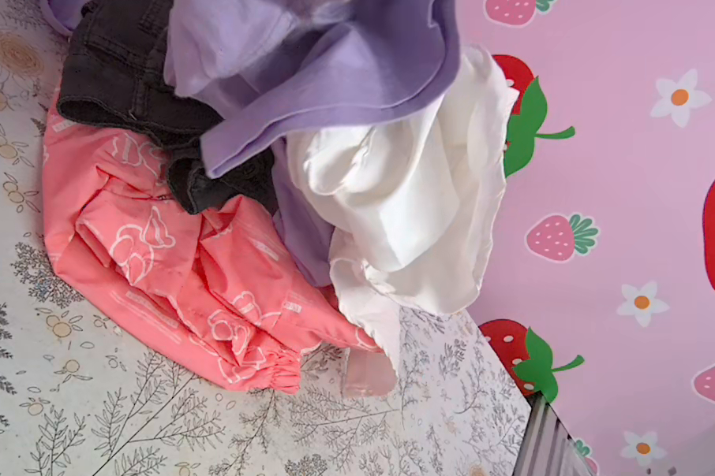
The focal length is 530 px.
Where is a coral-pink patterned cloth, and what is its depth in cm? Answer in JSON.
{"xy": [203, 285], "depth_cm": 39.2}
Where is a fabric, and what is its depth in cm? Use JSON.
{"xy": [313, 32], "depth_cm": 28.2}
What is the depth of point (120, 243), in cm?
34.9
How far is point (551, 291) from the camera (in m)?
0.78
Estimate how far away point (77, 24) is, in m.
0.41
